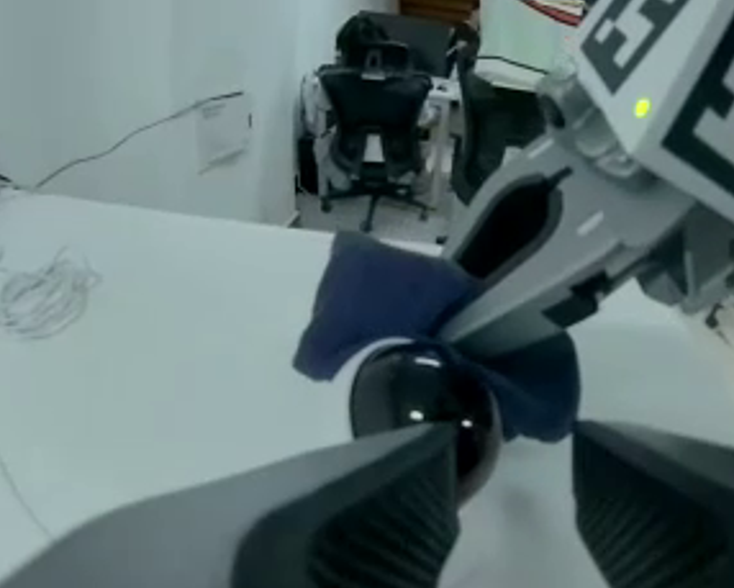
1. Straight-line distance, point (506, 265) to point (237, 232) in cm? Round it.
37 cm
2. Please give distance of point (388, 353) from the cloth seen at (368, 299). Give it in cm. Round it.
4 cm
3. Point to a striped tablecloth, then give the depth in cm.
not in the image
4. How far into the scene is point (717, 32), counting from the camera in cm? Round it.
5 cm
